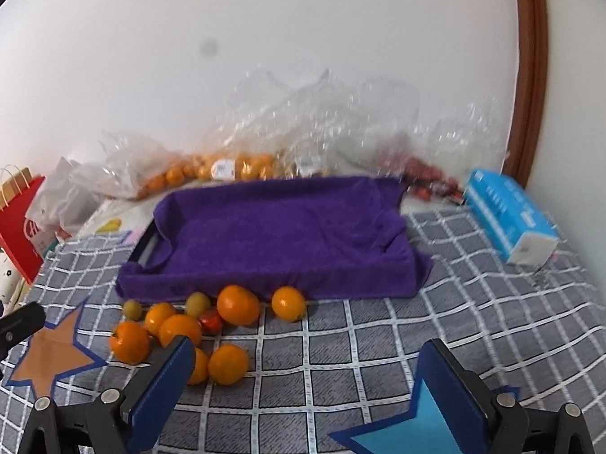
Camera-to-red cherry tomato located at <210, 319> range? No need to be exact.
Close to 244 millimeters.

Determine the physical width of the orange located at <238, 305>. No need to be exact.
Roughly 42 millimeters.

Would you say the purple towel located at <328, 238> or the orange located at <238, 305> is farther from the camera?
Looks like the purple towel.

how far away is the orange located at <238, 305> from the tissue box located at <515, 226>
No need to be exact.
About 331 millimeters apart.

